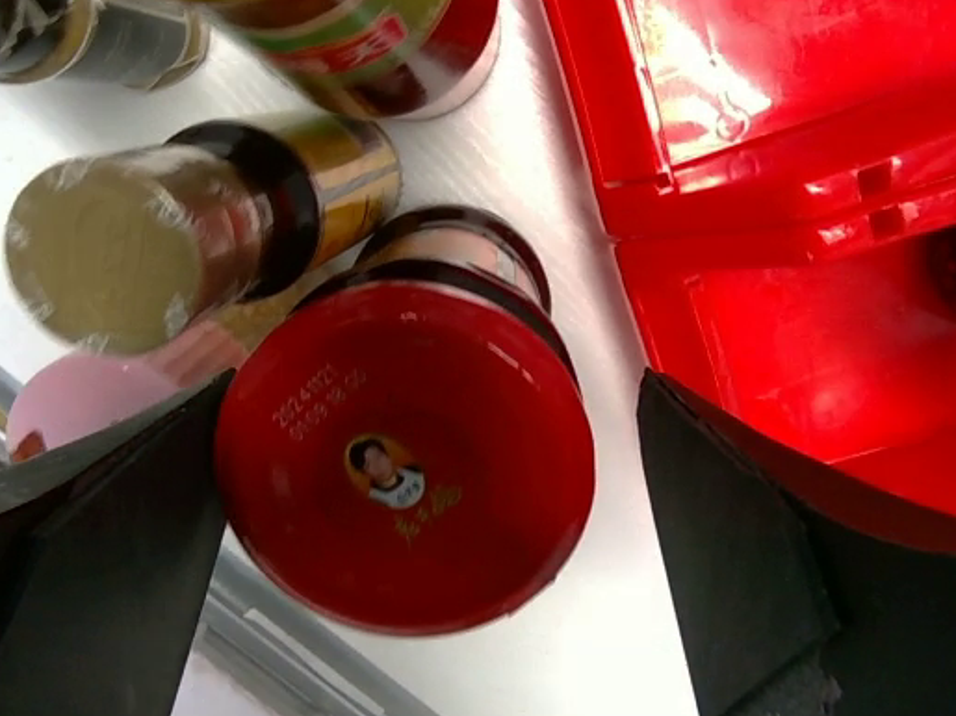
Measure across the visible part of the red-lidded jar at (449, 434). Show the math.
Real size ≈ 6.5 cm
Opposite edges: (224, 502), (580, 395)
Size in pixels = √((580 − 224)² + (502 − 395)²) = 372 px
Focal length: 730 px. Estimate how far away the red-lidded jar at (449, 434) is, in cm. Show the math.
Distance from the camera = focal length × real size / size in pixels = 730 × 6.5 / 372 = 12.8 cm
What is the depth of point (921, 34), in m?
0.224
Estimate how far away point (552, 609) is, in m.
0.285
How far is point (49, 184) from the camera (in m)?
0.098
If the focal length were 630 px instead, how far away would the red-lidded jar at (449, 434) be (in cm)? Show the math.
Distance from the camera = focal length × real size / size in pixels = 630 × 6.5 / 372 = 11.0 cm
